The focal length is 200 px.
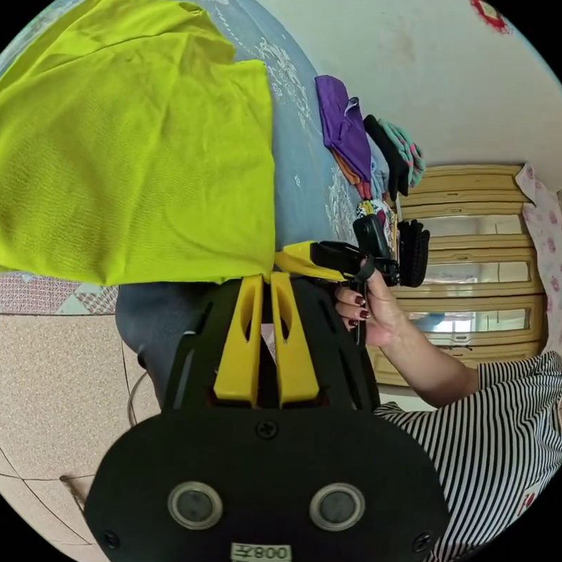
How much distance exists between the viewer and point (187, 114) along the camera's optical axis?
0.127 metres

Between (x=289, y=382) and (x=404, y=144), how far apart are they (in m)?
1.285

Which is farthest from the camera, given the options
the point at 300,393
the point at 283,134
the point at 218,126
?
the point at 283,134

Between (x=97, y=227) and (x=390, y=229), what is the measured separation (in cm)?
112.9

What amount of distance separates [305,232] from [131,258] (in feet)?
1.158

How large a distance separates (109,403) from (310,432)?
0.874 meters

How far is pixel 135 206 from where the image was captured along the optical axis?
0.380 feet

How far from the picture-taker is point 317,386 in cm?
6.5

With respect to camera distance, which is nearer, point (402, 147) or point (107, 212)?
point (107, 212)

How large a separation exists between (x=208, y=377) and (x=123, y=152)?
0.520ft

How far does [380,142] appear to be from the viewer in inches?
34.22

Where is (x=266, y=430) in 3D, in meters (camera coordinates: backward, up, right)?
(-0.049, -0.045, -0.004)

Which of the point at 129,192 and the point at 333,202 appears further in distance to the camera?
the point at 333,202

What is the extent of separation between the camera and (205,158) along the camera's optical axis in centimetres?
15.6

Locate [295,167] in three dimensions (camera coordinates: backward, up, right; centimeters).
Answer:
(-39.7, 25.3, 3.5)

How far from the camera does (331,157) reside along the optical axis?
26.50 inches

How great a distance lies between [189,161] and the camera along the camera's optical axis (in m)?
0.144

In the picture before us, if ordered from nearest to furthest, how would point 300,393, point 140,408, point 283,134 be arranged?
1. point 300,393
2. point 283,134
3. point 140,408

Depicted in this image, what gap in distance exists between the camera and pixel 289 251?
244 millimetres

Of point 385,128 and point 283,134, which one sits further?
point 385,128

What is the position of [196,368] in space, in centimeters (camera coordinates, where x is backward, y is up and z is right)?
(-6.6, -3.3, -3.2)

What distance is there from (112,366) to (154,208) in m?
0.740

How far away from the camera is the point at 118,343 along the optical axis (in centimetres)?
54.5
